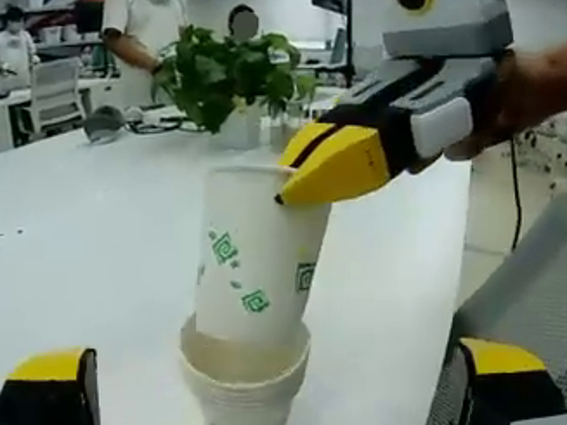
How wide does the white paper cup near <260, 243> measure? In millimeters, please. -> roughly 56 mm
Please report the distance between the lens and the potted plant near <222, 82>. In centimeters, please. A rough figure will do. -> roughly 79 cm
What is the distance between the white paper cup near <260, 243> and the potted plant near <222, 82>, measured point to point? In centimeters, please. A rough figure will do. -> roughly 67 cm
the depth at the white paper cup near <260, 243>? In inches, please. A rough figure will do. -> roughly 6 in
